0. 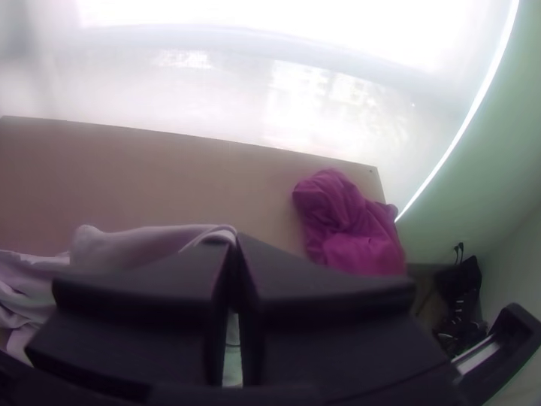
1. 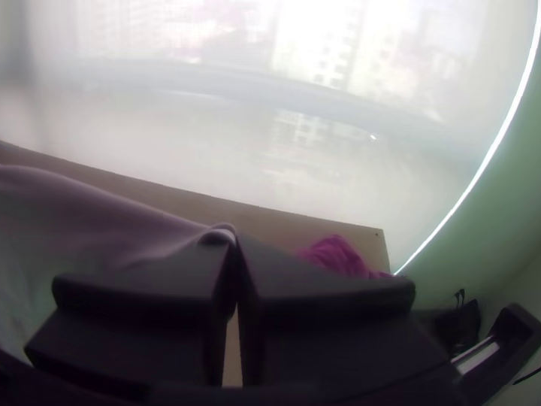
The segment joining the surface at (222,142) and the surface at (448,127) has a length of 58.6 centimetres.
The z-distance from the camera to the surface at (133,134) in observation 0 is 52.7 centimetres.
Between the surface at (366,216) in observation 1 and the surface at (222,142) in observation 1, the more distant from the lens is the surface at (366,216) in observation 1.
